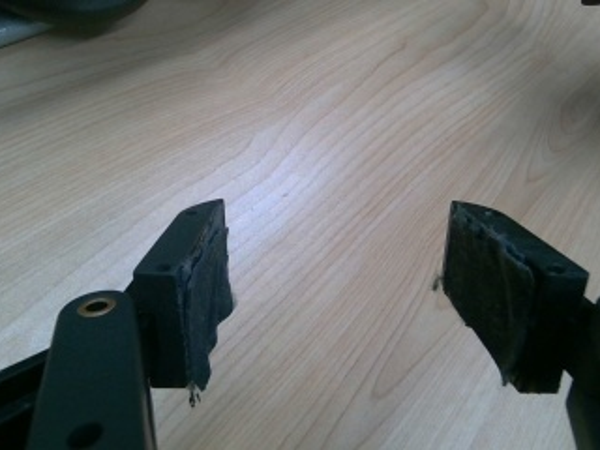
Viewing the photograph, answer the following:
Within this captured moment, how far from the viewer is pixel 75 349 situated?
58 millimetres

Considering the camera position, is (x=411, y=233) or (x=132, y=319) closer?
(x=132, y=319)

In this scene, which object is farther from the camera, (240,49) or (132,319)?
(240,49)

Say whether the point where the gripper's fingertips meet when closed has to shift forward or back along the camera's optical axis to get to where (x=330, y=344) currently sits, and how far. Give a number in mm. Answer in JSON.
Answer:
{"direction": "forward", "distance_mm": 67}

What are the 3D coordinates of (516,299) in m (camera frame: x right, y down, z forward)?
(0.041, 0.014, 0.077)

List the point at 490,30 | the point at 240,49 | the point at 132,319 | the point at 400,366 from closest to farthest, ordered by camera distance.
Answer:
the point at 132,319 → the point at 400,366 → the point at 240,49 → the point at 490,30

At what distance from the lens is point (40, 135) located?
0.587 feet

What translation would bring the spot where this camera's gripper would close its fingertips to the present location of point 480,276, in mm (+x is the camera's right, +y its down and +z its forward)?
(31, 5, -22)

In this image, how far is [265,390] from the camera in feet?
0.531

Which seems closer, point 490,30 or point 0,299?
point 0,299

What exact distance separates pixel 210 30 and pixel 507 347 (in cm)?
23.4

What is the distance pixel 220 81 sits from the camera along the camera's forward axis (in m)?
0.226

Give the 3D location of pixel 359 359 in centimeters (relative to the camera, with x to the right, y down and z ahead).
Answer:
(2.6, 5.9, 18.0)

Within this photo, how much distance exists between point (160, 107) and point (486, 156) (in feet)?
0.677

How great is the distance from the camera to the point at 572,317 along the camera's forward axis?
72mm

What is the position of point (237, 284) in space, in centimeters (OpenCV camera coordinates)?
(-2.8, 2.6, 17.8)

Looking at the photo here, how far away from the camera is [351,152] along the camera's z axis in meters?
0.233

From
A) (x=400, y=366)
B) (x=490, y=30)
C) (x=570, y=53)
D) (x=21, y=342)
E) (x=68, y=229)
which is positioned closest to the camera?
(x=21, y=342)

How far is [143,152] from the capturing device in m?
0.191

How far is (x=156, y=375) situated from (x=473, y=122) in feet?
0.897

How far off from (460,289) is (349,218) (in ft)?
0.377

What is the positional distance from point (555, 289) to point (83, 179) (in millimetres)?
178

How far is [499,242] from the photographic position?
0.275ft

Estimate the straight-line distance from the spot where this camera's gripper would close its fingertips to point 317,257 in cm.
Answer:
8.4

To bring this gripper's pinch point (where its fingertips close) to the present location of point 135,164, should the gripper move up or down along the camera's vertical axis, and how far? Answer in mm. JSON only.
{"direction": "up", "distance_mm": 35}

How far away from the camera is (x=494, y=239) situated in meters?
0.086

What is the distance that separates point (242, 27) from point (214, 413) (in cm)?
21.8
